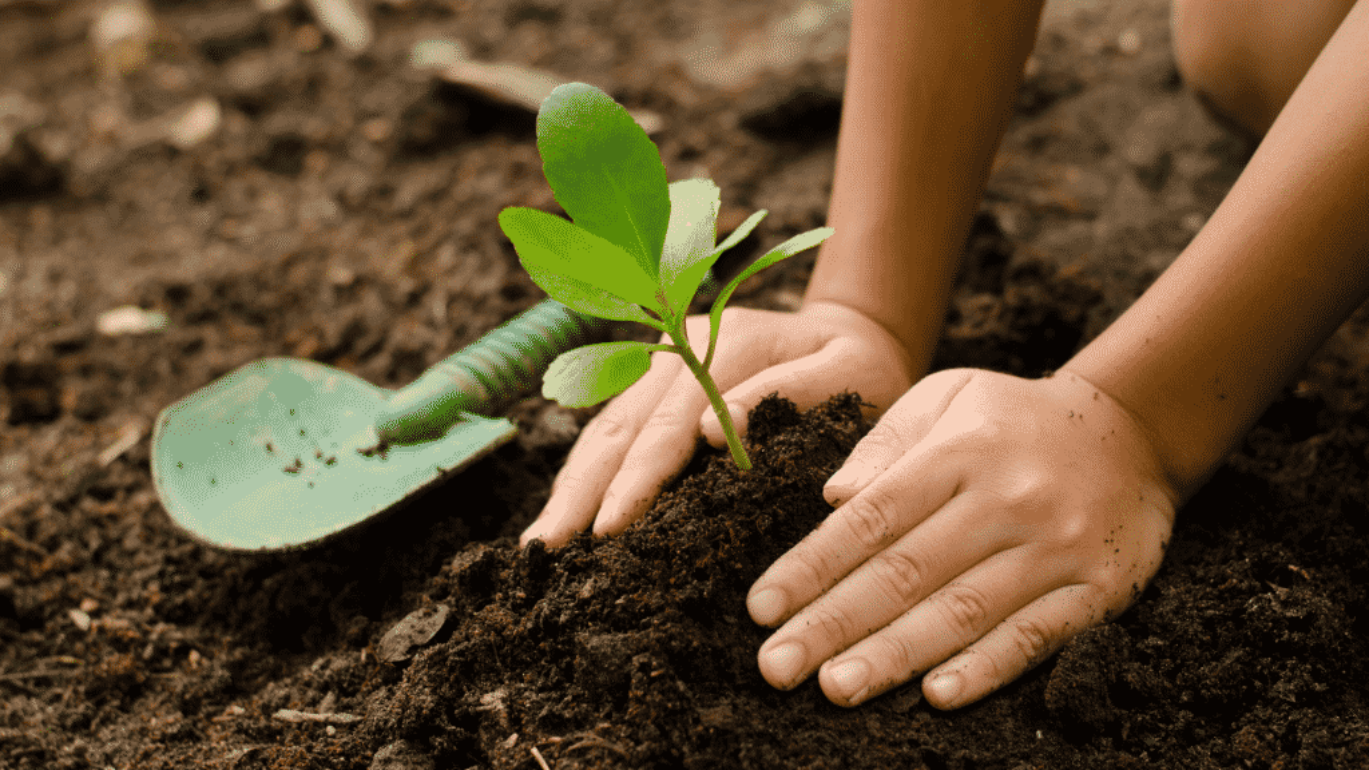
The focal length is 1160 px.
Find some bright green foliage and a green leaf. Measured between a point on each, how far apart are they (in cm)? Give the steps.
Bright green foliage: at (626, 246), depth ≈ 34.2 cm
Green leaf: at (606, 170), depth ≈ 33.2 cm
Gap in the image plane ≈ 2.1 cm
Depth gap = 34.2 − 33.2 = 1.0 cm
Total distance = √(gap in the image plane² + depth gap²) = √(2.1² + 1.0²) = 2.3 cm
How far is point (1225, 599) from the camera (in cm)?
41.2
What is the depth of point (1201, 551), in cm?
43.2
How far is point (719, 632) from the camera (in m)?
0.383
